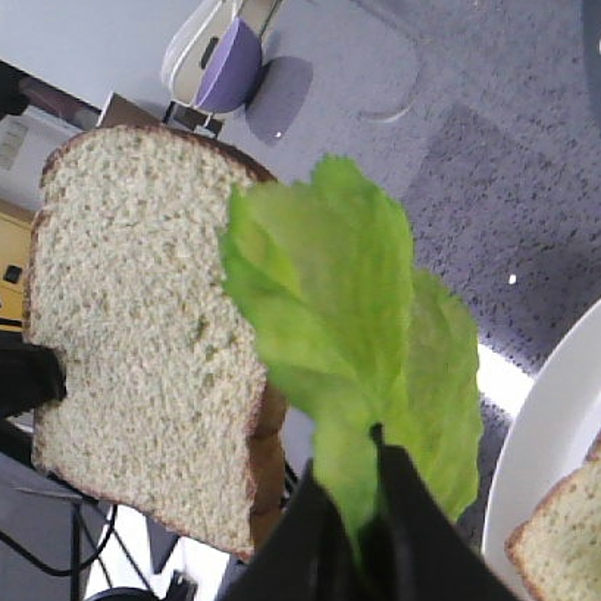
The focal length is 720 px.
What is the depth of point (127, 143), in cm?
24.7
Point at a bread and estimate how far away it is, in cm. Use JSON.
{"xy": [165, 426], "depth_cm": 25.5}
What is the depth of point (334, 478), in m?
0.101
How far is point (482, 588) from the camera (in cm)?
7.5
